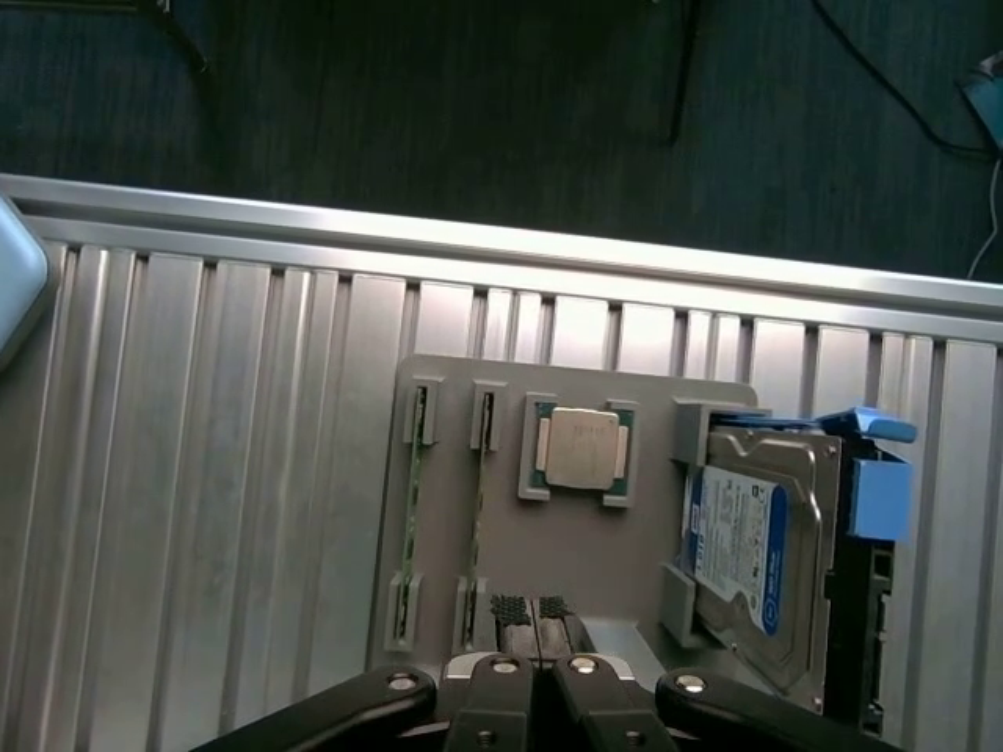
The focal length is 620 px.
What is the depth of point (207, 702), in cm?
34.8
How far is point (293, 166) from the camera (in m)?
1.211
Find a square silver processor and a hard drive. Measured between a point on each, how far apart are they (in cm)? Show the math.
Square silver processor: at (583, 439), depth ≈ 33.9 cm
Hard drive: at (760, 502), depth ≈ 25.7 cm
Offset in the image plane ≈ 6.6 cm
Depth offset = 33.9 − 25.7 = 8.2 cm
Distance = √(offset in the image plane² + depth offset²) = √(6.6² + 8.2²) = 10.5 cm
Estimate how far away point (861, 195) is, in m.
1.271
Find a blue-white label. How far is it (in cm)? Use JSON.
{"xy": [737, 531], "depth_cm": 27.6}
